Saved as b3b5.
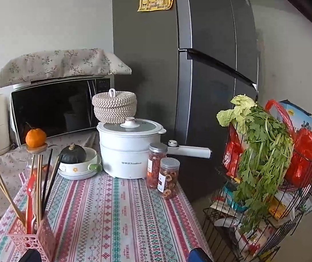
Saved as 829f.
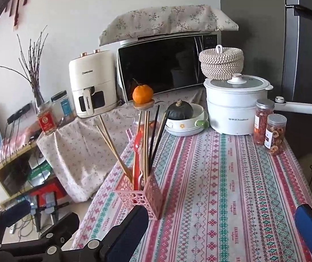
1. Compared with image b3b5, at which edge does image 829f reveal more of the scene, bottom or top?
Bottom
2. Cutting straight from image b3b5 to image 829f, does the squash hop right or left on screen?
Right
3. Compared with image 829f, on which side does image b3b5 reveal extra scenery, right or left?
Right
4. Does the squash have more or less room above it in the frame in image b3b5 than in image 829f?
More
